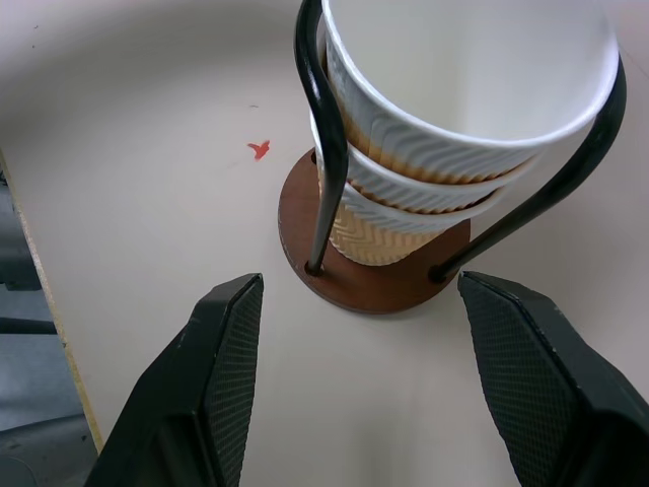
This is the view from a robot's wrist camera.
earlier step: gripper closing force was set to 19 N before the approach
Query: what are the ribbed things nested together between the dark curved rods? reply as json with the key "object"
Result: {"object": "cups"}
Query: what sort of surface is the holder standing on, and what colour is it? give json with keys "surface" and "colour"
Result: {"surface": "tabletop", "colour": "off-white"}
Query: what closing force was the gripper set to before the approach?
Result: 19 N
Query: What's the spatial distance between pixel (78, 149) and the top cup at (461, 76) in centimeters? Just the number.
Result: 20.8
Query: distance camera pixel (78, 149)
Report lengths in centimeters. Just the number.
Result: 22.9
Query: The top cup at (461, 76) is how far from the camera in centimeters? Just the number.
Result: 15.3
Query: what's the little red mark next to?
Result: the little red mark is next to the round brown base of the holder.
Query: Estimate, in the real 3D scene, the distance from pixel (55, 292) to pixel (71, 119). Report lengths in centimeters. Just the number.
Result: 10.4
